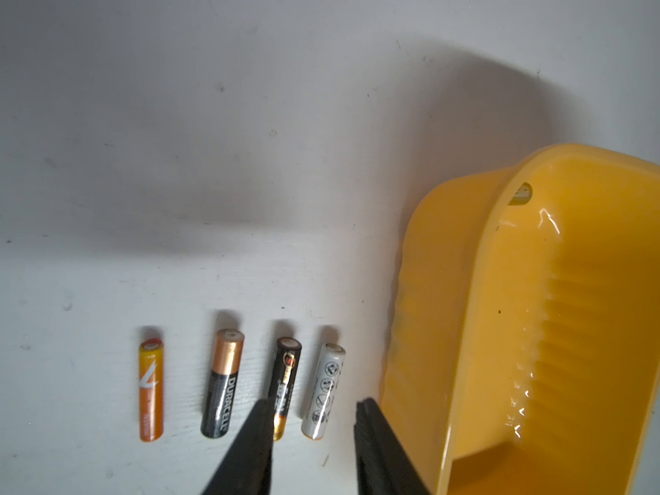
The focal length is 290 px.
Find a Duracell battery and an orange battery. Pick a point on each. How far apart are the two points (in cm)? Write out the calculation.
Duracell battery: at (229, 339), depth ≈ 13.7 cm
Orange battery: at (150, 352), depth ≈ 12.8 cm
Offset across the image ≈ 3.3 cm
Depth offset = 13.7 - 12.8 = 0.9 cm
Straight-line distance = √(offset across the image² + depth offset²) = √(3.3² + 0.9²) = 3.4 cm
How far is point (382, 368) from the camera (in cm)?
18.4
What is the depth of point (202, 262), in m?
0.14
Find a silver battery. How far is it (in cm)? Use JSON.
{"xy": [331, 358], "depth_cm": 15.6}
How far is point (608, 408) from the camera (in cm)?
18.8
